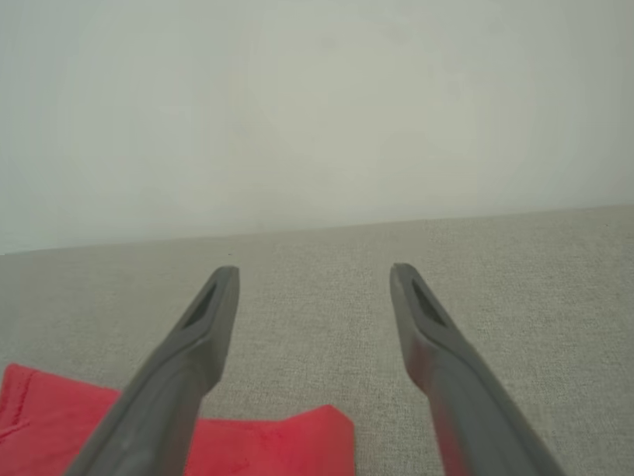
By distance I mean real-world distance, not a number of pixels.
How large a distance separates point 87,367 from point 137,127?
393 mm

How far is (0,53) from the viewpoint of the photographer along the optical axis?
0.557 m

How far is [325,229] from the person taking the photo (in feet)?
1.402

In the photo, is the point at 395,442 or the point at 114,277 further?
the point at 114,277

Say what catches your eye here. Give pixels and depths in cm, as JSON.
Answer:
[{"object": "garment", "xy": [266, 462], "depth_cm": 18.8}]

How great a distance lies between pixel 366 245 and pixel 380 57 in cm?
23.7

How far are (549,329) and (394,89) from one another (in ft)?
1.125

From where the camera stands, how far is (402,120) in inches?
19.25

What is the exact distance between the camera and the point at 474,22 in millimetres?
421

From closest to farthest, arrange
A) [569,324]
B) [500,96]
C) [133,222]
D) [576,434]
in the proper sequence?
[576,434] < [569,324] < [500,96] < [133,222]

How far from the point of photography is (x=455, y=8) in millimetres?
419

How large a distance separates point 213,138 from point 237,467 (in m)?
0.461

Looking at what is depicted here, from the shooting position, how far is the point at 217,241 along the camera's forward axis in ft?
1.478

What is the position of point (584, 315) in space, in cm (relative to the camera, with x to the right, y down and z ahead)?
(17.8, 5.1, 24.0)

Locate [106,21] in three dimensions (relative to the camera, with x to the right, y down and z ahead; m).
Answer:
(-0.268, -0.277, 0.502)

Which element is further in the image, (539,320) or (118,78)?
(118,78)

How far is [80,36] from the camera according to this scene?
52.1 cm

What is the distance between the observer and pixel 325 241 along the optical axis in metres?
0.398
